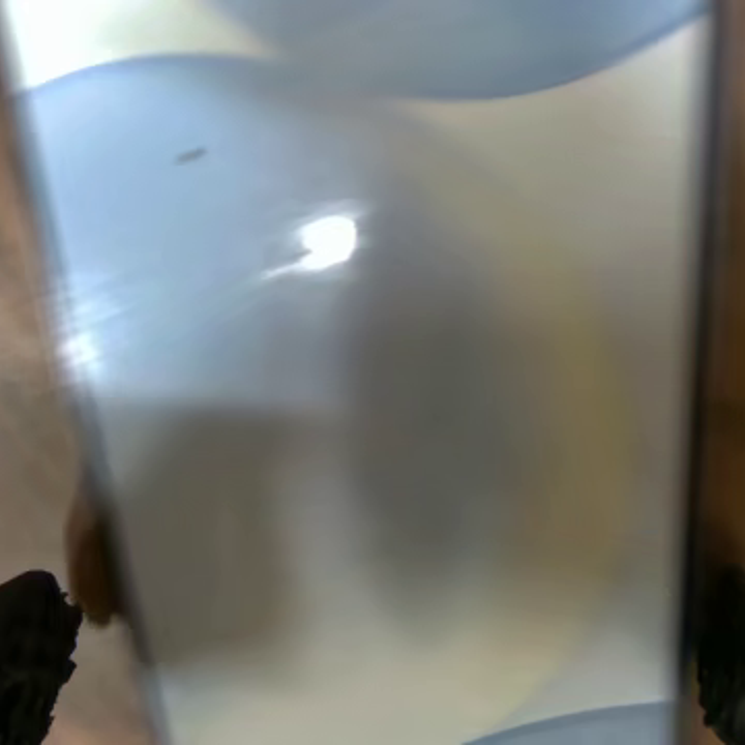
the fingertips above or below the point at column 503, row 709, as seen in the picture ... above
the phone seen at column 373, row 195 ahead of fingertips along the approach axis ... 0.3 in
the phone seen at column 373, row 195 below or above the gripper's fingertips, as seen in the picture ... above
